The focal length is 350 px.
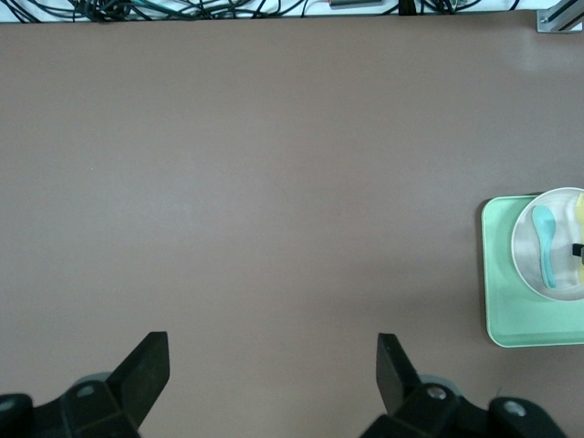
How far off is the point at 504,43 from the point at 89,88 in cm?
74.1

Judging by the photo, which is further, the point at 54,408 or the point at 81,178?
the point at 81,178

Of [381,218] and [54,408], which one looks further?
[381,218]

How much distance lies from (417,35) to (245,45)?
0.306 meters

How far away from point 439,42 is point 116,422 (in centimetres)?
72.2

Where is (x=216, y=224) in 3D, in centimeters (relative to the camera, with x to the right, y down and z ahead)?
(-13.7, 0.3, 61.9)

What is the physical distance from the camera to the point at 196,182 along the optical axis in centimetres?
62.0

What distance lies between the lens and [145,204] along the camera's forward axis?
0.618m

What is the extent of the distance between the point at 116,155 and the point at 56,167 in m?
0.108

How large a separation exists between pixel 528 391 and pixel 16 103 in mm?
1039

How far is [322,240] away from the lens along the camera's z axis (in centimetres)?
62.2

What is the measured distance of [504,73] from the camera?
0.627 meters

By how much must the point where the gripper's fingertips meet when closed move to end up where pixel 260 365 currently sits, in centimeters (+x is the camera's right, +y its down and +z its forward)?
(-5.0, 18.8, 45.5)

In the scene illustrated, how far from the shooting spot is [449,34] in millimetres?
626

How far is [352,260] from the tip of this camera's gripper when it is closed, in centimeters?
47.1

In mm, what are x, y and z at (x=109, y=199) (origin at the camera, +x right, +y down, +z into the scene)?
(-326, -41, 618)

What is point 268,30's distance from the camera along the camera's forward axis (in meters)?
0.623

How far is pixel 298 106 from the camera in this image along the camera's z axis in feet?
2.043

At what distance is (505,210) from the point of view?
2.044ft

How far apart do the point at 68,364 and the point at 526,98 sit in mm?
939

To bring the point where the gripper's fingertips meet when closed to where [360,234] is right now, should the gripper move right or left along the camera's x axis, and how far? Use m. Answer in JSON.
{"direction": "right", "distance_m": 0.126}

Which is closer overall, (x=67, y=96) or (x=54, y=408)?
(x=54, y=408)

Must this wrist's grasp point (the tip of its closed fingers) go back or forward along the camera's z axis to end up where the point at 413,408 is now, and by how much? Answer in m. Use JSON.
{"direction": "back", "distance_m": 0.066}

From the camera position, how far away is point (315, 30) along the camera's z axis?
62.4cm

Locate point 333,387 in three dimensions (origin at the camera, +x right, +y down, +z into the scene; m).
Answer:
(0.068, 0.290, 0.620)
